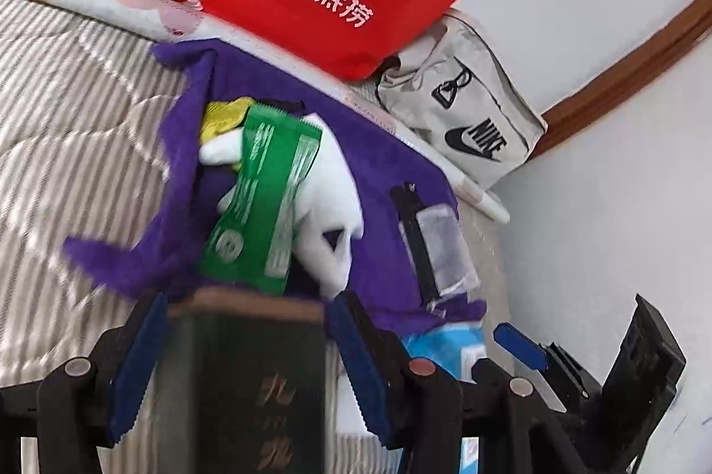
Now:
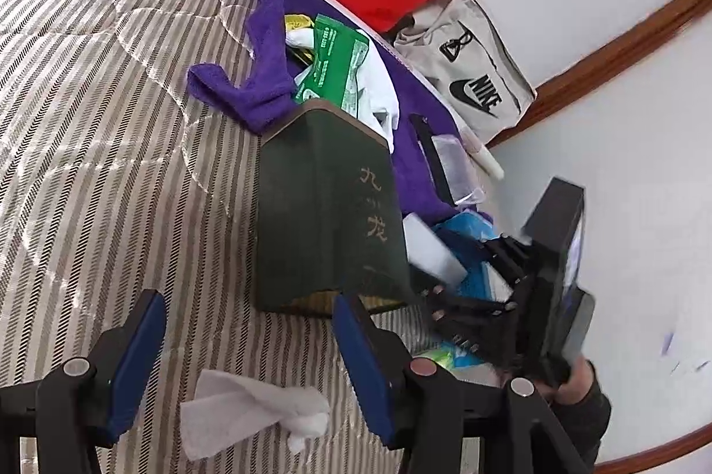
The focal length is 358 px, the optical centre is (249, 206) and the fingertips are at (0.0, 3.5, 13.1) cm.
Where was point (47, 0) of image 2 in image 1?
out of view
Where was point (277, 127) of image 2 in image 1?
[176, 306]
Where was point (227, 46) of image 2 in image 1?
[131, 170]
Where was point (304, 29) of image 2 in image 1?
[229, 133]
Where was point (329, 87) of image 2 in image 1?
[256, 220]
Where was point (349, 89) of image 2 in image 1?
[283, 223]
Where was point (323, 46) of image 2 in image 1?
[253, 157]
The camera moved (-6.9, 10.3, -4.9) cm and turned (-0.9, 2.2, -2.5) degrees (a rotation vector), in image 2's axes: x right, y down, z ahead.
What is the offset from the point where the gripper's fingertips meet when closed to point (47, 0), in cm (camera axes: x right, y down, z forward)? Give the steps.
Same point in image 1: out of view, so can't triangulate
Depth ≈ 19.1 cm
Right of the camera ≈ -14.2 cm
Down from the camera ≈ -14.6 cm
Offset = (right, down, depth) - fingertips = (-14.2, -14.6, 19.1) - (0.0, 3.5, 13.1) = (-14.2, -18.1, 6.0) cm
Between the fingers? no
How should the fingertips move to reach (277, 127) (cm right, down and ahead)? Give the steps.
Same point in image 1: (176, 306)
Lens distortion: small
Without the rotation = (176, 306) rotated by (0.9, -2.2, 2.5) degrees = (158, 297)
Shift in y = 297 - 127 = 170 px
Pixels from centre = 297 - 206 = 91 px
Depth = (focal length * move down - pixels from centre * move ahead) / shift = (358 * 10.3 - 91 * (-4.9)) / 170 = (3687.4 - (-445.9)) / 170 = 4133.3 / 170 = 24.3 cm
Right of the camera = (x - centre x) * depth / focal length = (277 - 249) * 24.3 / 358 = 1.9 cm
Down from the camera = (y - centre y) * depth / focal length = (127 - 206) * 24.3 / 358 = -5.4 cm
Offset = (right, down, depth) - fingertips = (1.9, -5.4, 24.3) - (0.0, 3.5, 13.1) = (1.9, -8.9, 11.2) cm
Between the fingers? no
